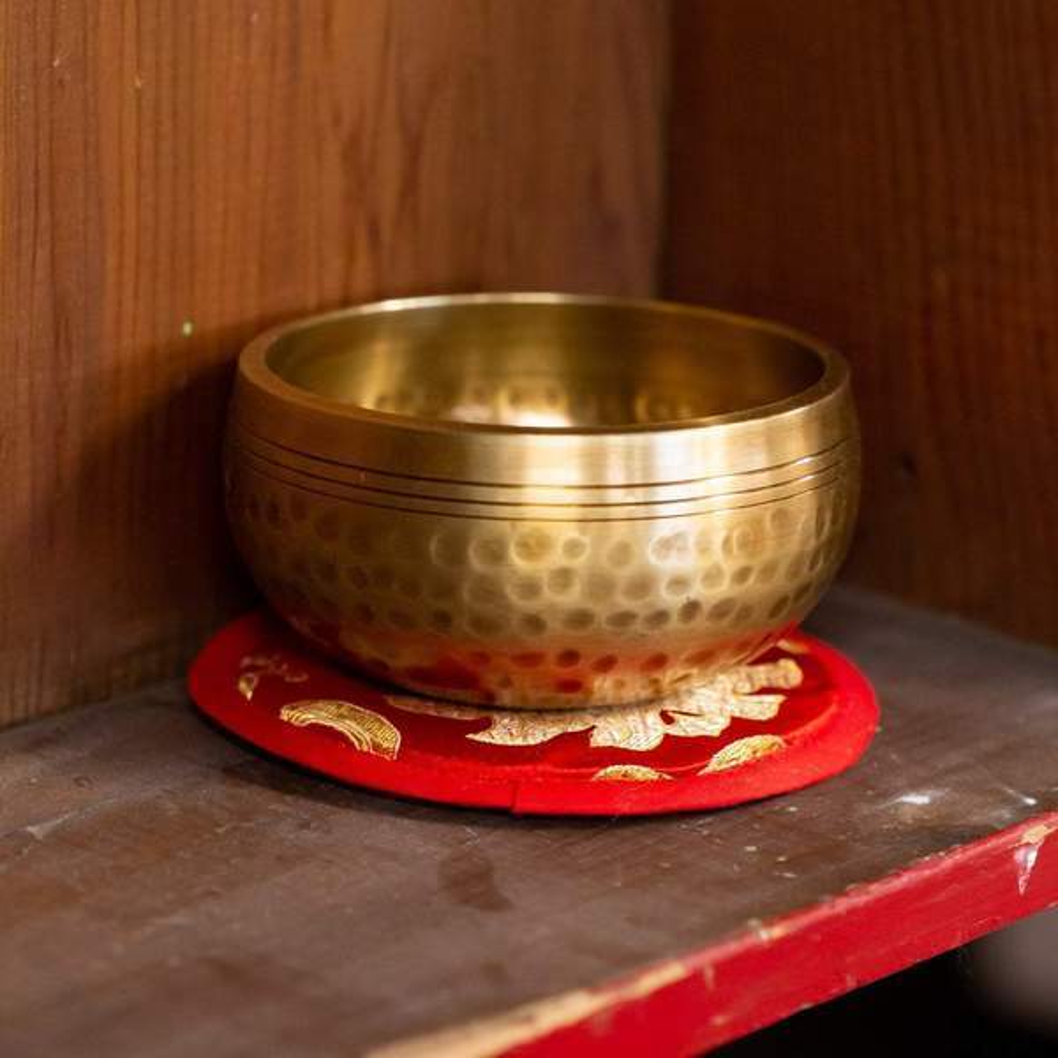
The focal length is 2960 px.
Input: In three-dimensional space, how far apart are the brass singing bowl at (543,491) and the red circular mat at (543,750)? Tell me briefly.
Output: 0.055m
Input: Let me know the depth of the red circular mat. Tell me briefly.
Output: Estimated at 0.577m.
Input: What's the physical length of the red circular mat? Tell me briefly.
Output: I'd guess 0.132m.
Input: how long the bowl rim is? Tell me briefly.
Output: About 0.121m, I think.
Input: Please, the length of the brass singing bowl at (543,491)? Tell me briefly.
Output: Maybe 0.121m.
